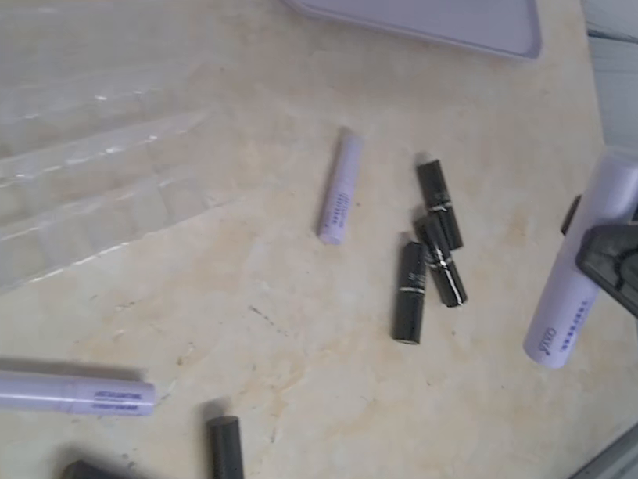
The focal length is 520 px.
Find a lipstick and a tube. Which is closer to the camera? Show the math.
Lipstick: at (442, 266), depth ~ 43.9 cm
Tube: at (619, 178), depth ~ 16.2 cm
Compare the depths: 16.2 < 43.9
Answer: tube
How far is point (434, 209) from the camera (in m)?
0.446
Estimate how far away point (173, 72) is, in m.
0.322
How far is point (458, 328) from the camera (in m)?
0.462
